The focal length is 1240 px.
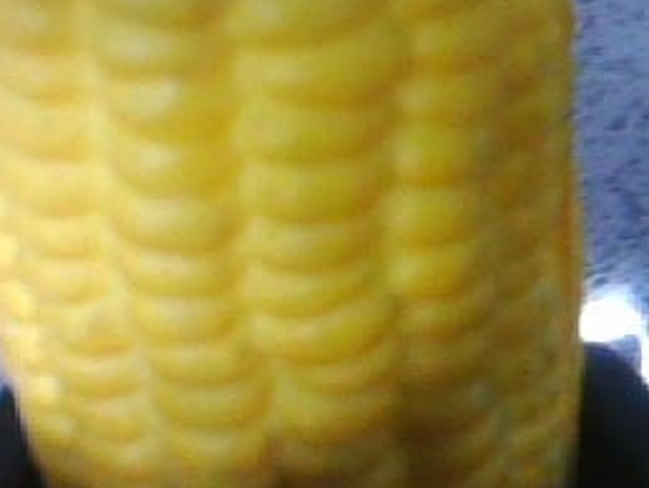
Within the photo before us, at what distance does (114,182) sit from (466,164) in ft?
0.07

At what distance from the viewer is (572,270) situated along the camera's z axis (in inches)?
3.75

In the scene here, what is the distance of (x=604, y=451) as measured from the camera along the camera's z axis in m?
0.10

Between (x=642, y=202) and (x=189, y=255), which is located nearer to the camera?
(x=189, y=255)

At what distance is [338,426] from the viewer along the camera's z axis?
0.09 meters

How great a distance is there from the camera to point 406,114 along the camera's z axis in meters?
0.08

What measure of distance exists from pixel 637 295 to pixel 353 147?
0.18m

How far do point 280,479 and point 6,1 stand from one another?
0.04 metres

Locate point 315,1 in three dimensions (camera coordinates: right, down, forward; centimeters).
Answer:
(-0.1, -1.4, 7.3)

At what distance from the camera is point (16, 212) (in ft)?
0.27

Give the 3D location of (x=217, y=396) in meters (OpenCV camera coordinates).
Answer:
(-0.007, 0.010, 0.086)

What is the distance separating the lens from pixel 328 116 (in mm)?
77

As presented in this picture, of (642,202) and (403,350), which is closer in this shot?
(403,350)

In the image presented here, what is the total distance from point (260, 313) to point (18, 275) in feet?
0.06

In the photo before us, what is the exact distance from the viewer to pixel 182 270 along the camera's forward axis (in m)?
0.08

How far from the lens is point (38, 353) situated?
89mm

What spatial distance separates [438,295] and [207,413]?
0.02 m

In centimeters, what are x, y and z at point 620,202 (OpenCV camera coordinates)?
(5.8, -0.8, 24.4)

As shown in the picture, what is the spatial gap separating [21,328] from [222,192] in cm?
2.0

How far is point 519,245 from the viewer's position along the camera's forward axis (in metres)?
0.09
